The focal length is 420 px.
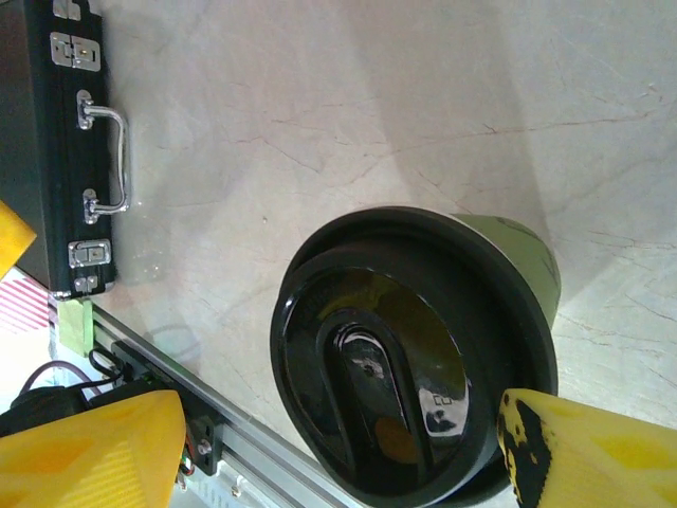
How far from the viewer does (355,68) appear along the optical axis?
0.807ft

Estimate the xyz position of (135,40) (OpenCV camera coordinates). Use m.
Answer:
(-0.183, -0.198, 0.380)

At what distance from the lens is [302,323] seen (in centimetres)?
11.7

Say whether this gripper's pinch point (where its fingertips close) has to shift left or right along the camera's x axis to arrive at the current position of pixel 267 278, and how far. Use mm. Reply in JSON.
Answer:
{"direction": "left", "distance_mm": 53}

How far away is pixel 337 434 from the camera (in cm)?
11.9

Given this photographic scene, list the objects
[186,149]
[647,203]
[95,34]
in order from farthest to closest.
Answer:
[95,34], [186,149], [647,203]

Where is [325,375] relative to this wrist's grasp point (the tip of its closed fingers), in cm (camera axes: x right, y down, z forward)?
(-0.4, -0.2, 2.0)

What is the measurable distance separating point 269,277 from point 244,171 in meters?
0.083

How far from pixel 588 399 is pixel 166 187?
36.1 cm

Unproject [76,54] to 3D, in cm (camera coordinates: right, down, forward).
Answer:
(-23.8, -18.6, 38.2)

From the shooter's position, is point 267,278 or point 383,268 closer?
point 383,268

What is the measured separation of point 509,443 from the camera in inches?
3.46

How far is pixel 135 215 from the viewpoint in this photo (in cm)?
42.8

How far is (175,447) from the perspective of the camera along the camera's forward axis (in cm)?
9.0

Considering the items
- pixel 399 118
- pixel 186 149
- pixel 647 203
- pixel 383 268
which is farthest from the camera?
pixel 186 149

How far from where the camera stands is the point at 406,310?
10.1 cm

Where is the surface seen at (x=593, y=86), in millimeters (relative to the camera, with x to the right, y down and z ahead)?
(112, -73, 177)

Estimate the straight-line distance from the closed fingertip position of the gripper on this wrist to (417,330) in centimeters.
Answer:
2.6

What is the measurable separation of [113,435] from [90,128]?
16.78 inches

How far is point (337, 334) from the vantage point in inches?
4.37

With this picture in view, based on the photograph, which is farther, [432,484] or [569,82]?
[569,82]

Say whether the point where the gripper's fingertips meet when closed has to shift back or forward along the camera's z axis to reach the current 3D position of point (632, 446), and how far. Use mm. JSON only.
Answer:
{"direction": "back", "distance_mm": 24}

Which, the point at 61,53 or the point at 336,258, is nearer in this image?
the point at 336,258

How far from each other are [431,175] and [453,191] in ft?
0.051

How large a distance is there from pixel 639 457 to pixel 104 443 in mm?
87

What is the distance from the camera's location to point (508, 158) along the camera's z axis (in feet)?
0.666

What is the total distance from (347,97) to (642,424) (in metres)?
0.225
